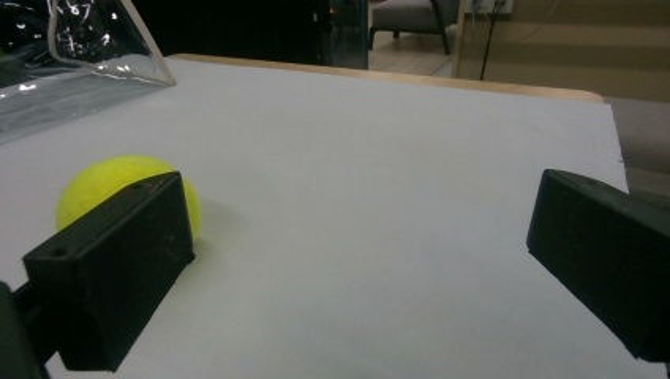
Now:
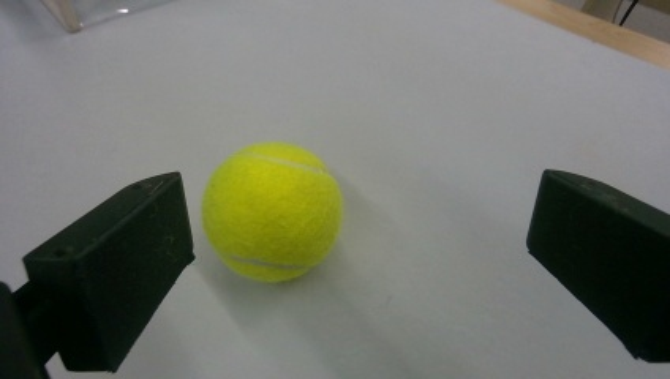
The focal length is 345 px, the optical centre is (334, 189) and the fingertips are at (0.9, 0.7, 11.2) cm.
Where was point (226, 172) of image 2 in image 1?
[76, 178]
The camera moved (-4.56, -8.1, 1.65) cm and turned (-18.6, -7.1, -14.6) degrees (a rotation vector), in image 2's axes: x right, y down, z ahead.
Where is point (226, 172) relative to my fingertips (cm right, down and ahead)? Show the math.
Match in image 1: (76, 178)
Lens distortion: small
Corrected for the turn = (76, 178) rotated by (18.6, 7.1, 14.6) degrees = (142, 5)
Shift in y = 5 - 172 = -167 px
Pixels from centre = 5 - 189 = -184 px
Depth = (focal length · move down - pixels from centre · move ahead) / shift = (345 · (-8.1) - (-184) · 1.65) / (-167) = (-2794.5 - (-303.6)) / (-167) = -2490.9 / (-167) = 14.9 cm
Right of the camera = (x - centre x) · depth / focal length = (226 - 334) · 14.9 / 345 = -4.7 cm
Down from the camera = (y - centre y) · depth / focal length = (172 - 189) · 14.9 / 345 = -0.7 cm
From the fingertips = (right, down, depth) - fingertips = (-4.7, -0.7, 14.9) - (0.9, 0.7, 11.2) = (-5.6, -1.4, 3.7) cm
Would closing now pinch that exact spot? no
